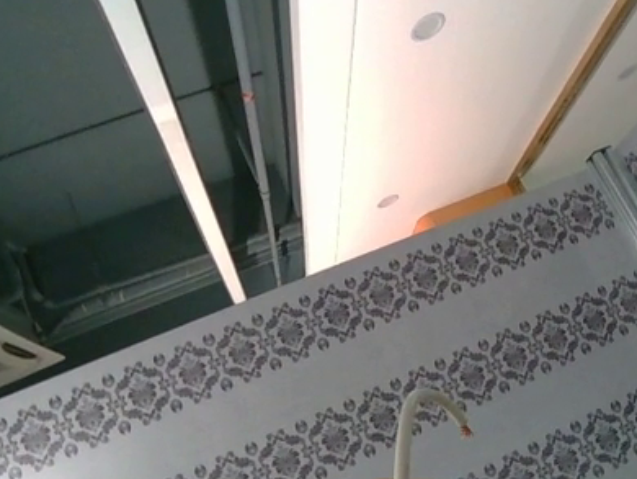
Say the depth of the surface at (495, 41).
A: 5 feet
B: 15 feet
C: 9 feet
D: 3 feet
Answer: C
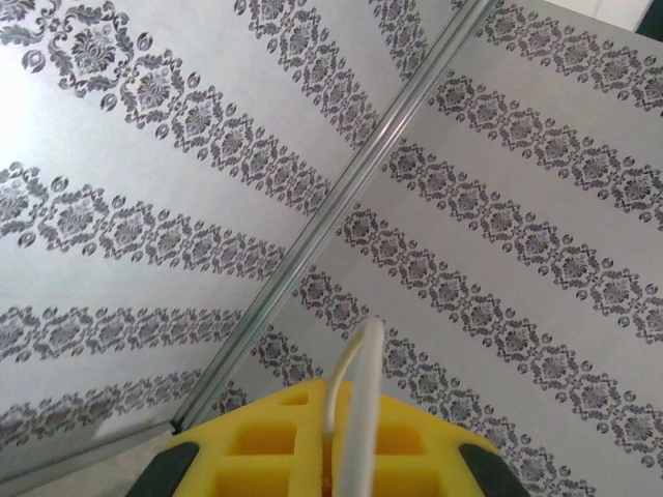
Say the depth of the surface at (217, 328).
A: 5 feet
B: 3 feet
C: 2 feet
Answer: C
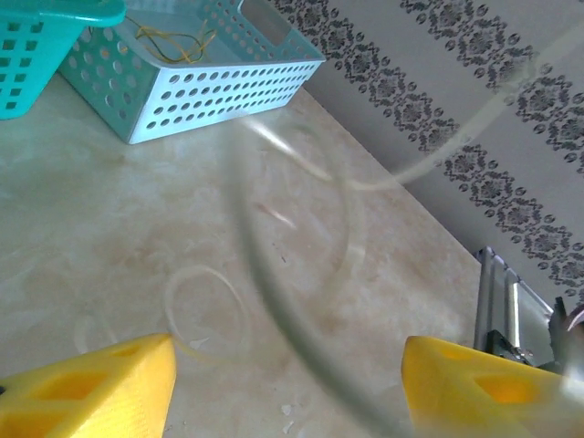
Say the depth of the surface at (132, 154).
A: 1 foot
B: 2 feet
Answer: A
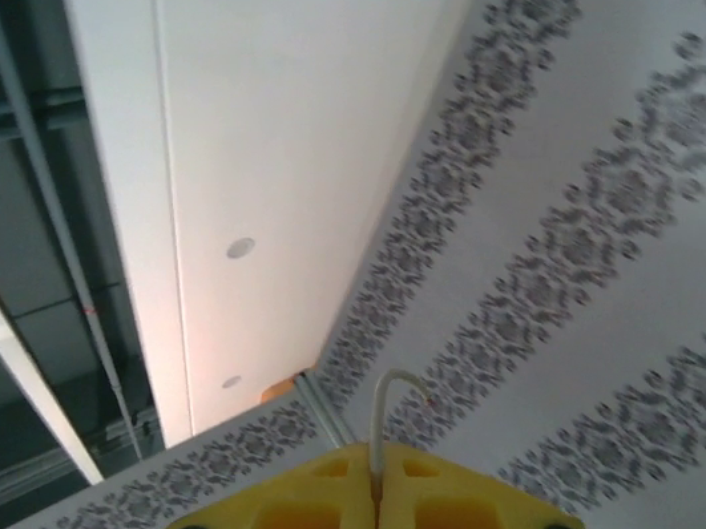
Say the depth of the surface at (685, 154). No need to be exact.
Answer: 1 foot.
